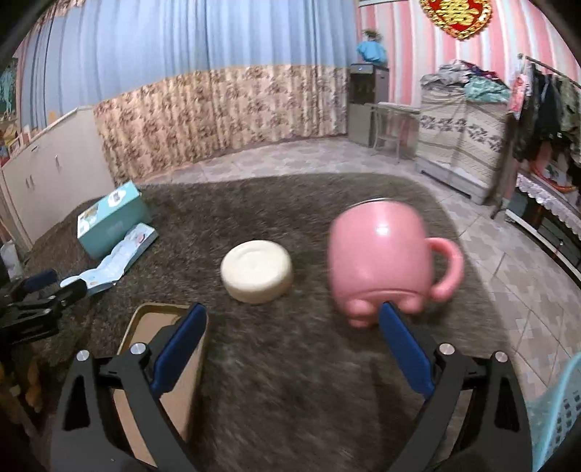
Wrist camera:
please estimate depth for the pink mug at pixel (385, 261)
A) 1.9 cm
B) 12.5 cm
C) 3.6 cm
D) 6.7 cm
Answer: B) 12.5 cm
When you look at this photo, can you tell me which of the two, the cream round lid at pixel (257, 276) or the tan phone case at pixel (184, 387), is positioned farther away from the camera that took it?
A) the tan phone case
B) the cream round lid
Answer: B) the cream round lid
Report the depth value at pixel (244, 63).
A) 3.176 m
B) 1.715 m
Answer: B) 1.715 m
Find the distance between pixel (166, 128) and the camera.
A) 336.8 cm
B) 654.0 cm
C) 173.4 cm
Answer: C) 173.4 cm
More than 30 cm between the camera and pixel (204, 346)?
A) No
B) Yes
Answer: A) No
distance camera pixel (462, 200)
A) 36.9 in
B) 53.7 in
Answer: B) 53.7 in
